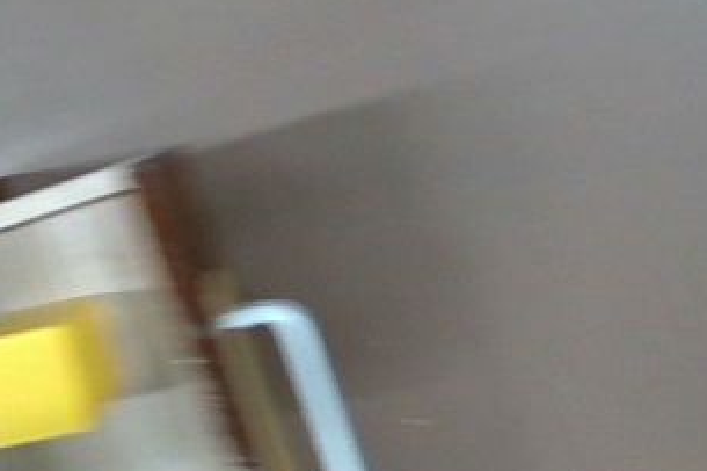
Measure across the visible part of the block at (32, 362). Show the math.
True size ≈ 5.7 cm
Edges: (21, 315), (52, 439)
Apparent size = √((52 − 21)² + (439 − 315)²) = 128 px
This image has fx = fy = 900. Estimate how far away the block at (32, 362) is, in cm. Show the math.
Distance from the camera = focal length × true size ÷ apparent size = 900 × 5.7 ÷ 128 = 40.1 cm
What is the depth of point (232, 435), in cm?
37.4
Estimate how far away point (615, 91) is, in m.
0.511
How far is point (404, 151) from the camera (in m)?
0.526
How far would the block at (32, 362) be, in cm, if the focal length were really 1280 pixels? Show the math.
Distance from the camera = focal length × true size ÷ apparent size = 1280 × 5.7 ÷ 128 = 57.0 cm
